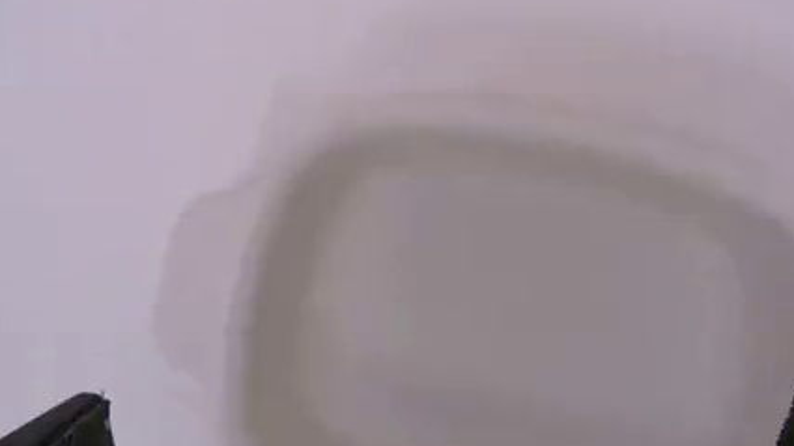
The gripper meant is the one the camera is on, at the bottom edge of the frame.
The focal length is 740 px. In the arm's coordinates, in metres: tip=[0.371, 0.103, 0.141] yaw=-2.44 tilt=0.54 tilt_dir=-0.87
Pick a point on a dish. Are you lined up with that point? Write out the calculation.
Dish: at (503, 320)
Where the gripper would land: (455, 299)
Gap right in the image ≈ 0.017 m
Gap up in the image ≈ -0.008 m
Image right, in the arm's axes = (cos(yaw), sin(yaw)) = (cos(-2.44), sin(-2.44)) = (-0.764, -0.645)
Image up, in the arm's axes = (-sin(yaw), cos(yaw)) = (0.645, -0.764)
Move = gap right · image right + gap up · image up = 0.017 · (-0.764, -0.645) + (-0.008) · (0.645, -0.764) = (-0.018, -0.005) m
Target = tip + move = (0.371, 0.103) + (-0.018, -0.005) = (0.353, 0.098) m
Length of the move = √((-0.018)² + (-0.005)²) = 0.019 m
Lined up (within 0.02 m)? 0.019 < 0.02, so yes
